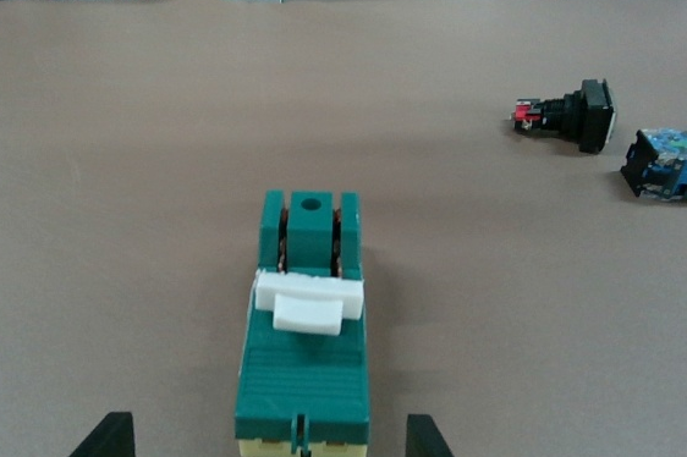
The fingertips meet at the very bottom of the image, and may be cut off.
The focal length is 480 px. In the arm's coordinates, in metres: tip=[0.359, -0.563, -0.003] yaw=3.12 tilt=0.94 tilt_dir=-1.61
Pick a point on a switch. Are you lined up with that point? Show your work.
Switch: at (304, 343)
Going straight down, the gripper lands at: (269, 442)
Offset right in the image ~ 0.013 m
Offset up in the image ~ 0.022 m
Image right, in the arm's axes = (cos(yaw), sin(yaw)) = (cos(3.12), sin(3.12)) = (-1.000, 0.022)
Image up, in the arm's axes = (-sin(yaw), cos(yaw)) = (-0.022, -1.000)
Move = offset right * image right + offset up * image up = 0.013 * (-1.000, 0.022) + 0.022 * (-0.022, -1.000) = (-0.013, -0.022) m
New position = tip + move = (0.359, -0.563) + (-0.013, -0.022) = (0.346, -0.585) m
Distance to move = sqrt((-0.013)**2 + (-0.022)**2) = 0.026 m
Lined up (within 0.02 m)? 0.026 >= 0.02, so no
